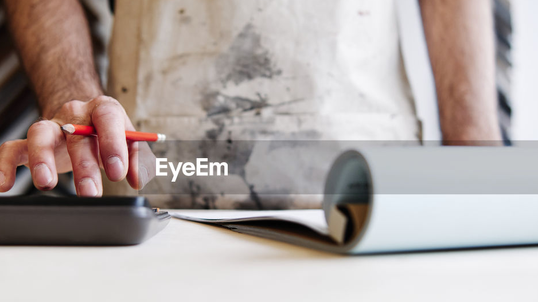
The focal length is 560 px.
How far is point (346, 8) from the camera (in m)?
0.69
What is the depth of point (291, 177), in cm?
65.7
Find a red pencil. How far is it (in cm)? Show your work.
Position in the image: (128, 133)
Edge pixels: (61, 127), (166, 138)
Apparent span = √((166 - 61)² + (138 - 127)²) = 106 px
Physical span ≈ 8.8 cm
Depth = focal length · physical span / apparent span = 560 · 8.8 / 106 = 46.5 cm
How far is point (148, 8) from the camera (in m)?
0.71
